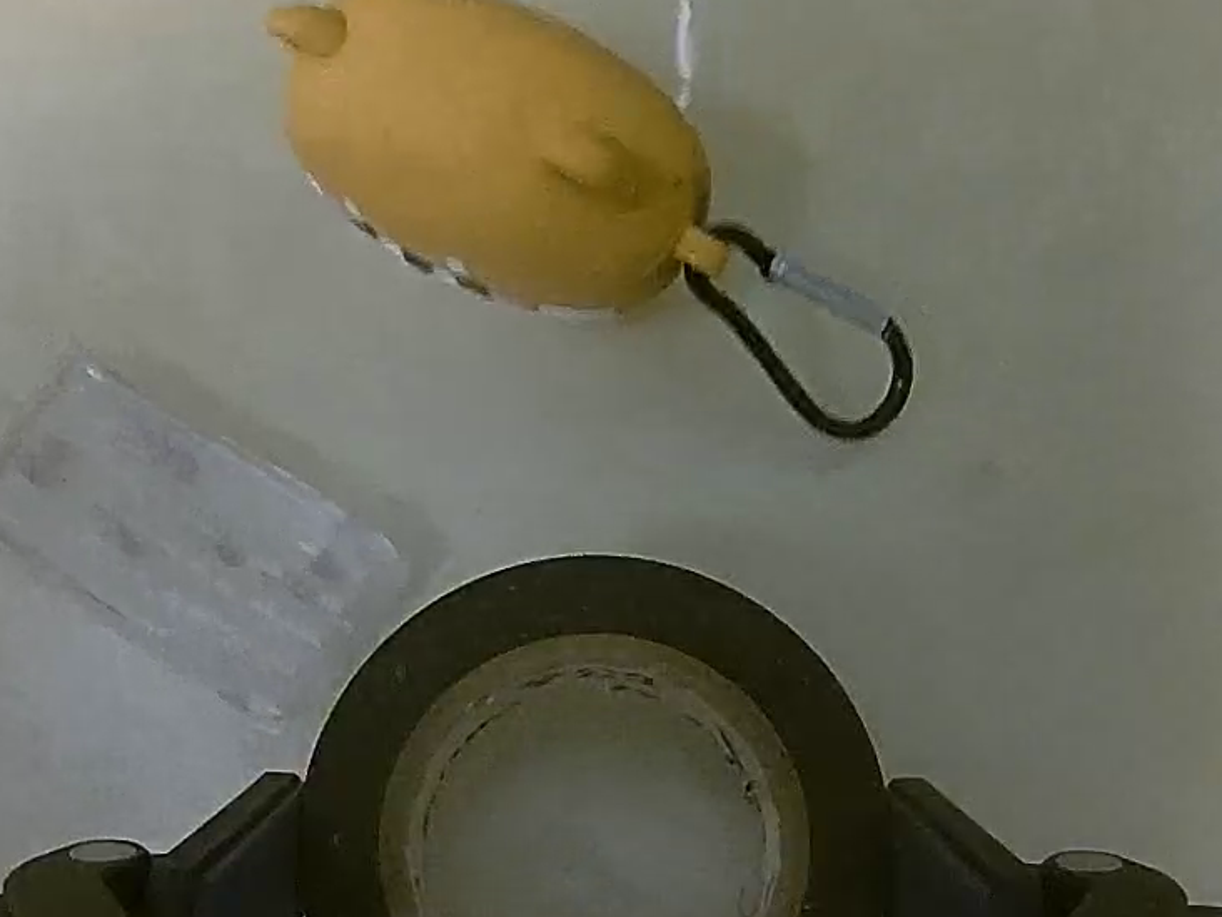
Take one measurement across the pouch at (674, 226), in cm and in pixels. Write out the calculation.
Physical size ≈ 10.2 cm
Opposite edges: (291, 60), (900, 324)
Apparent size = √((900 - 291)² + (324 - 60)²) = 664 px
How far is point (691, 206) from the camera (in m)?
0.175
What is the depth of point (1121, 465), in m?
0.199
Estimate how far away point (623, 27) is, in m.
0.235
